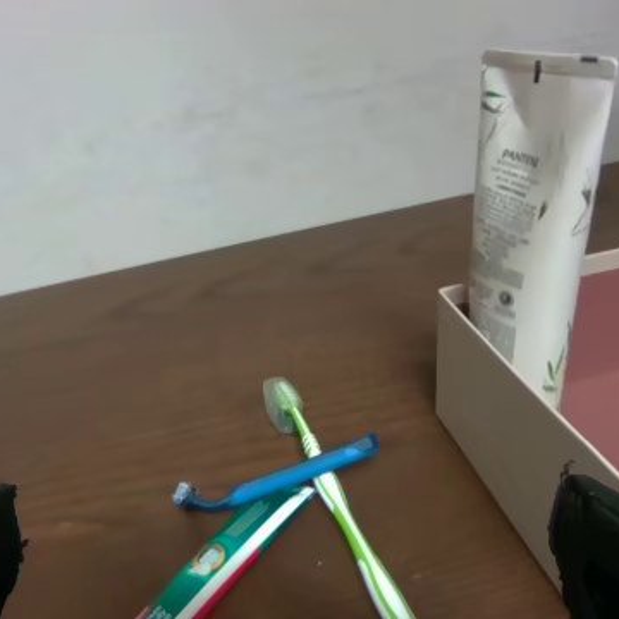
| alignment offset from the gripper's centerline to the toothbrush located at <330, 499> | 1 in to the right, 6 in down |
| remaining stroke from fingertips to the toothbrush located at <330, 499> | 6 in |
